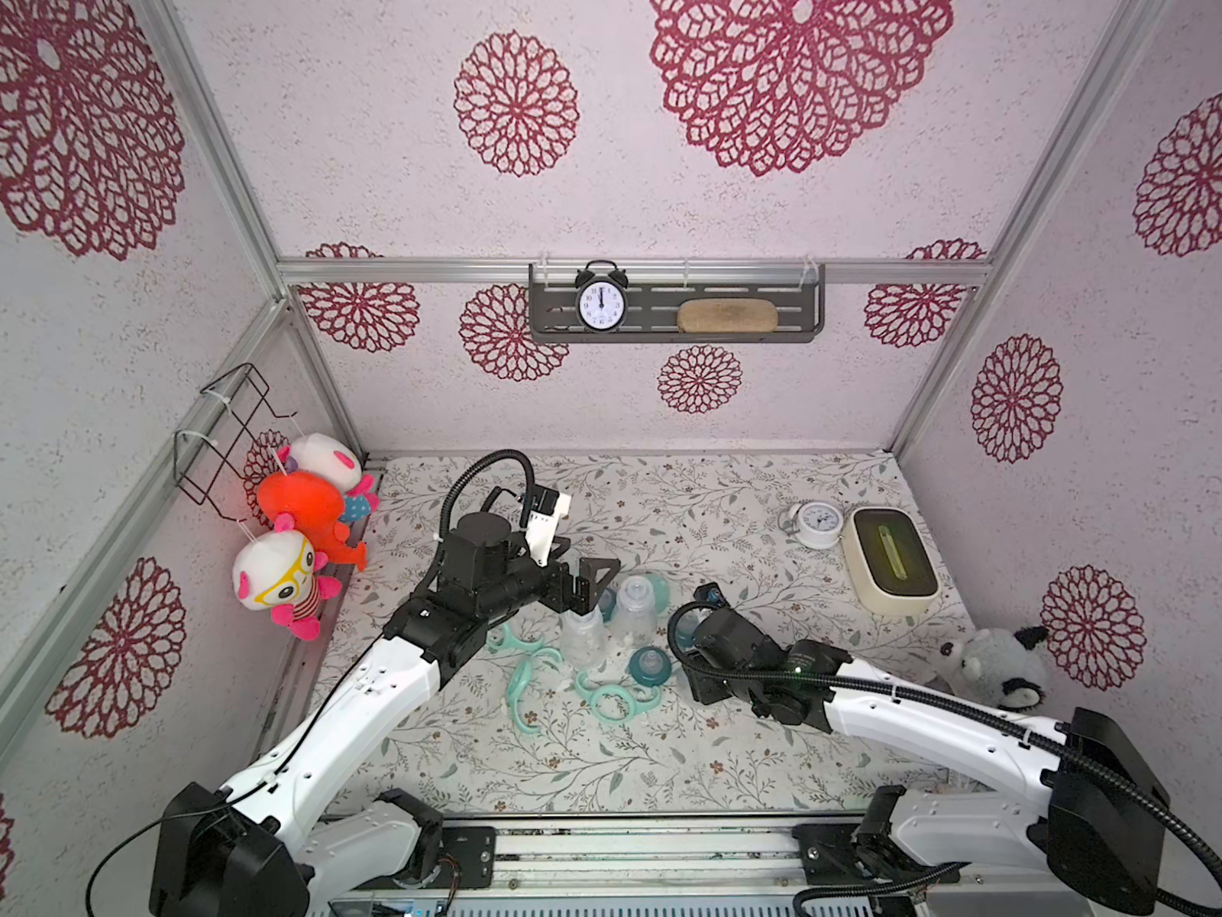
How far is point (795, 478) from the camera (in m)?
1.203
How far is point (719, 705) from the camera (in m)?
0.890
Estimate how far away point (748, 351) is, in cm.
109.9
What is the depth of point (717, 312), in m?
0.920
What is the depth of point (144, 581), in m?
0.703
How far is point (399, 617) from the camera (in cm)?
56.2
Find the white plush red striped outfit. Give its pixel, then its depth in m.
(277, 568), 0.819 m
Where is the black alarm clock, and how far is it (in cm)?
(602, 298), 91.2 cm
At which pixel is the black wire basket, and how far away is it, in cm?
(231, 414), 80.6 cm
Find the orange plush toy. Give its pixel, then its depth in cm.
(305, 497), 89.1 cm
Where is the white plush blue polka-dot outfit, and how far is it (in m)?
(329, 457), 0.952 m
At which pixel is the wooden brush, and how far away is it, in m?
(694, 315), 0.926 m
